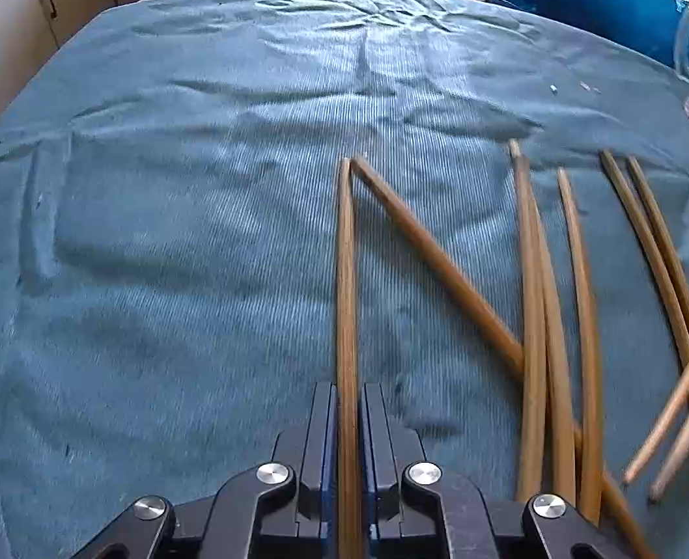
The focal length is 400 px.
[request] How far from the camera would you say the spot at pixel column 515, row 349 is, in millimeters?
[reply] That's 134 millimeters.
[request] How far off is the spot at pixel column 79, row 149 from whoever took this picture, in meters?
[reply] Estimated at 0.186 meters.
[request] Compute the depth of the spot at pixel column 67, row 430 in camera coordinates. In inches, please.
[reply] Close to 4.6 inches.
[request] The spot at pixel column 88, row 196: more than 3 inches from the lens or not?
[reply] Yes.
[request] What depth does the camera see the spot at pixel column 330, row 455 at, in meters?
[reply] The spot at pixel column 330, row 455 sits about 0.087 meters away.
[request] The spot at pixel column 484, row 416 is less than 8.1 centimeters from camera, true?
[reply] No.
